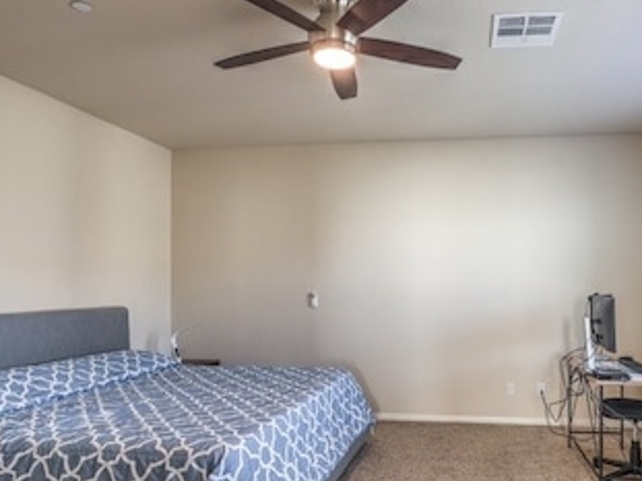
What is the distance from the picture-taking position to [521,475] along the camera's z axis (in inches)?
107

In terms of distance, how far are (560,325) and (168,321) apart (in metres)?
3.86

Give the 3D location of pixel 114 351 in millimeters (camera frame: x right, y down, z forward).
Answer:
(-1528, 923, 3958)

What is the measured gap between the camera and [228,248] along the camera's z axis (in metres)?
4.95

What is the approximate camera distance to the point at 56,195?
399 cm

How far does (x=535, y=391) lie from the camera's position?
3.77m

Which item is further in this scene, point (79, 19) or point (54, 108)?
point (54, 108)

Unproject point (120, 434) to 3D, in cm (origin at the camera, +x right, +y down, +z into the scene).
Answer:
(-83, 87, 214)

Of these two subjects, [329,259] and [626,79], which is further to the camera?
[329,259]

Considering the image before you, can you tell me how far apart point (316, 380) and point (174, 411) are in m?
0.94

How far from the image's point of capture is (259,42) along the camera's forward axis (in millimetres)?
2916

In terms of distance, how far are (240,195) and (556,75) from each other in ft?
10.2

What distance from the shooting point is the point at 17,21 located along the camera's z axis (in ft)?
9.83

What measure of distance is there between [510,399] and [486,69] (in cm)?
279

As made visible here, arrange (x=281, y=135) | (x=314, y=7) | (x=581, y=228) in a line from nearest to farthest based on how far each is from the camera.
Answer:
(x=314, y=7) < (x=581, y=228) < (x=281, y=135)

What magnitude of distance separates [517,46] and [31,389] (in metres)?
3.34

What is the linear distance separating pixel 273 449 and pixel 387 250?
8.62 feet

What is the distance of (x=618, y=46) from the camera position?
99.9 inches

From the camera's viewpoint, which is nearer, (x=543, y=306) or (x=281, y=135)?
(x=543, y=306)

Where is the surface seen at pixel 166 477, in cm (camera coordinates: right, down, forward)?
(-58, 95, 186)

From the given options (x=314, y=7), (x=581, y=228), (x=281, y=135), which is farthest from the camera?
(x=281, y=135)

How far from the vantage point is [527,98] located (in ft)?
10.9

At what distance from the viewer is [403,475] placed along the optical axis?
2903 mm
